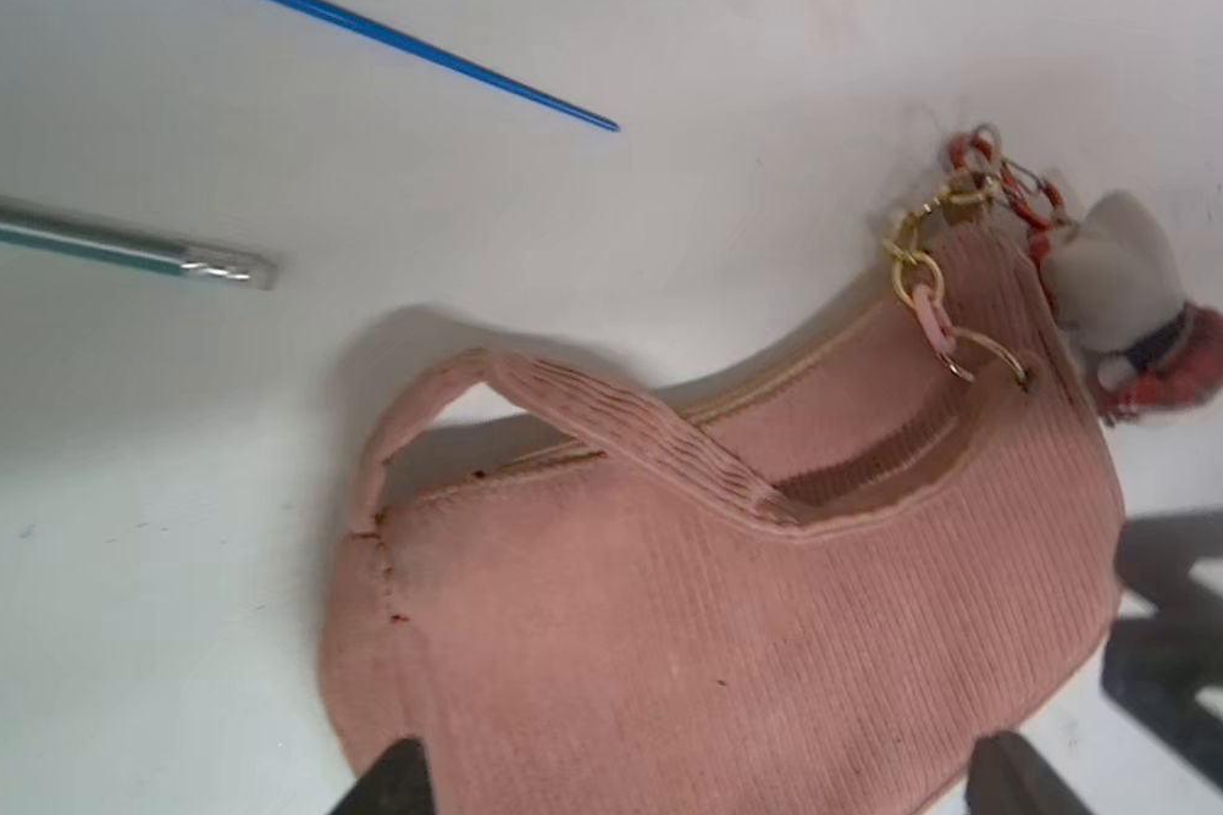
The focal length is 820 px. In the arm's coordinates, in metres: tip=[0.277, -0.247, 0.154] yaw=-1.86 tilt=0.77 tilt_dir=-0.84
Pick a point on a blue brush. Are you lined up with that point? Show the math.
Blue brush: pixel (341, 15)
Where the gripper would land if it went straight down: (485, 606)
Error right in the picture ≈ -0.041 m
Error up in the picture ≈ 0.148 m
Picture right, in the arm's axes = (cos(yaw), sin(yaw)) = (cos(-1.86), sin(-1.86)) = (-0.285, -0.958)
Picture up, in the arm's axes = (-sin(yaw), cos(yaw)) = (0.958, -0.285)
Move = error right × picture right + error up × picture up = -0.041 × (-0.285, -0.958) + 0.148 × (0.958, -0.285) = (0.153, -0.003) m
Target = tip + move = (0.277, -0.247) + (0.153, -0.003) = (0.430, -0.250) m
Length of the move = √(0.153² + (-0.003)²) = 0.153 m
Lined up (within 0.02 m)? 0.153 ≥ 0.02, so no
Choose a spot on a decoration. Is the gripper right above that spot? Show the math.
Decoration: pixel (1122, 293)
Where the gripper would land if it went straight down: (485, 606)
Error right in the picture ≈ 0.230 m
Error up in the picture ≈ 0.090 m
Picture right, in the arm's axes = (cos(yaw), sin(yaw)) = (cos(-1.86), sin(-1.86)) = (-0.285, -0.958)
Picture up, in the arm's axes = (-sin(yaw), cos(yaw)) = (0.958, -0.285)
Move = error right × picture right + error up × picture up = 0.230 × (-0.285, -0.958) + 0.090 × (0.958, -0.285) = (0.021, -0.246) m
Target = tip + move = (0.277, -0.247) + (0.021, -0.246) = (0.298, -0.493) m
Length of the move = √(0.021² + (-0.246)²) = 0.247 m
Lined up (within 0.02 m)? 0.247 ≥ 0.02, so no
